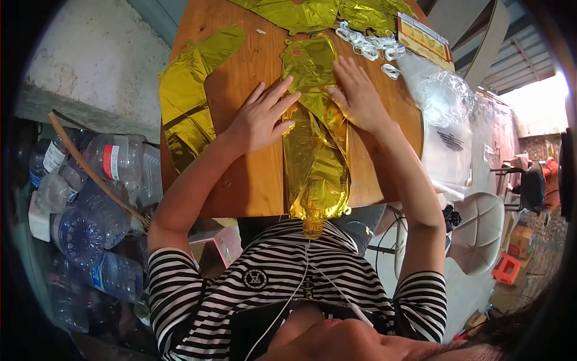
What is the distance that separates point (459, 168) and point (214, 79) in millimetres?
644

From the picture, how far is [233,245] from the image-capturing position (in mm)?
872

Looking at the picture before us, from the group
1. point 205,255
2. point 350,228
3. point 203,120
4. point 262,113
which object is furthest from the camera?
point 205,255

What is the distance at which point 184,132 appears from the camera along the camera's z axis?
346 millimetres

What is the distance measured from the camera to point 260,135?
310 mm

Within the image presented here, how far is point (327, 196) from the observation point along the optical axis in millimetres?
348

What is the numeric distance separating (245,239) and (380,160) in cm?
44.9

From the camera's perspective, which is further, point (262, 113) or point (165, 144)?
point (165, 144)

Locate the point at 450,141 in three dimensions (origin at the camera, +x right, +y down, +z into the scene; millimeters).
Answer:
(407, -84, 336)

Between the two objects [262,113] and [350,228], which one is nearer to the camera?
[262,113]

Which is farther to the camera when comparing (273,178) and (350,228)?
(350,228)

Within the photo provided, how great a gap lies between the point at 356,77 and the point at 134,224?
43.86 inches

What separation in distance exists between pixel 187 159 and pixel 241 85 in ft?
0.64

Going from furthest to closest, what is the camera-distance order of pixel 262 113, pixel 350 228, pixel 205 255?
pixel 205 255
pixel 350 228
pixel 262 113

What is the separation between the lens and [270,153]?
34.8 centimetres

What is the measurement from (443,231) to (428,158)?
6.75 inches

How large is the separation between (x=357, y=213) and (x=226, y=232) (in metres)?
0.68

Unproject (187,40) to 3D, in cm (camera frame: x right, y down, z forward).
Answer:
(-27.9, -35.9, 34.0)

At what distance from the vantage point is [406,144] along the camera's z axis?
27.2 cm

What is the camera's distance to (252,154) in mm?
350

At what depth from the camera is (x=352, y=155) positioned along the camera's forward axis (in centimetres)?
34.6

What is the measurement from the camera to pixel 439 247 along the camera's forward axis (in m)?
0.23

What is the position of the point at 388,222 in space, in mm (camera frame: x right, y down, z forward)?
(626, 313, 1048)
